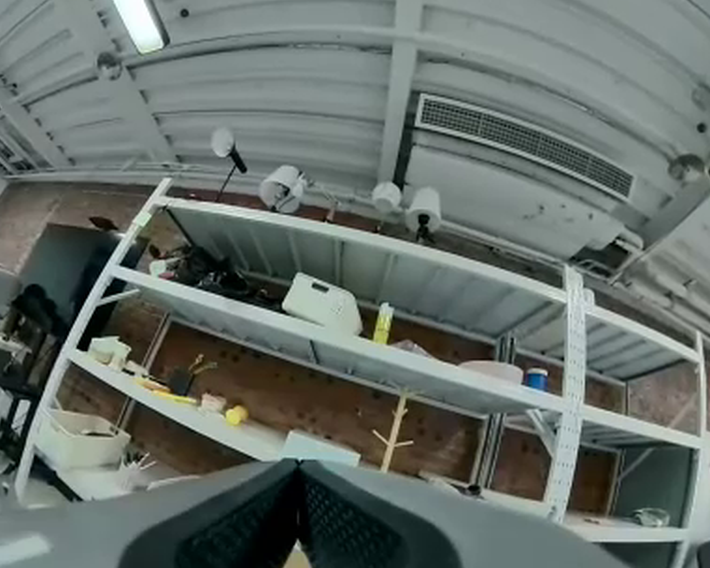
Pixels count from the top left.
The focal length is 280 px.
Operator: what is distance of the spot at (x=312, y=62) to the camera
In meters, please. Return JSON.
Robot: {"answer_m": 1.42}
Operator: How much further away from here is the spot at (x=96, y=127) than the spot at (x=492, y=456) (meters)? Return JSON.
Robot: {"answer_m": 0.69}
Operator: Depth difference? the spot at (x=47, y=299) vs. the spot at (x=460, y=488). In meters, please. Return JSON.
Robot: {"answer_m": 0.25}
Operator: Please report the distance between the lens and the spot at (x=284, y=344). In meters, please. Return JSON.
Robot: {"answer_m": 1.23}
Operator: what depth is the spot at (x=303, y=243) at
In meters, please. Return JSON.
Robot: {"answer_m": 1.25}
